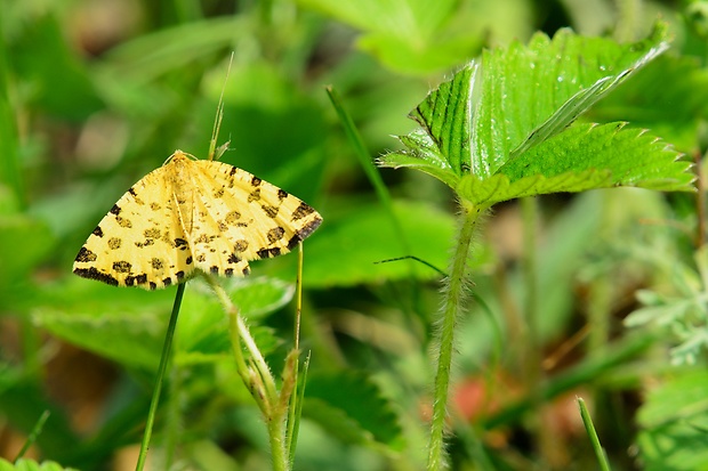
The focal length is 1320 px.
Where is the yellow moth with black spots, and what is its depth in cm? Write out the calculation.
Position in the image: (193, 226)
Edges: (79, 251), (305, 203)
Span in pixels = √((305 − 79)² + (251 − 203)²) = 231 px
True span ≈ 3.0 cm
Depth = focal length × true span / span in pixels = 1320 × 3.0 / 231 = 17.1 cm
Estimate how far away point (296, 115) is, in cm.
25.1
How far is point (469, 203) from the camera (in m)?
0.162
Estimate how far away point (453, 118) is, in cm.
16.8
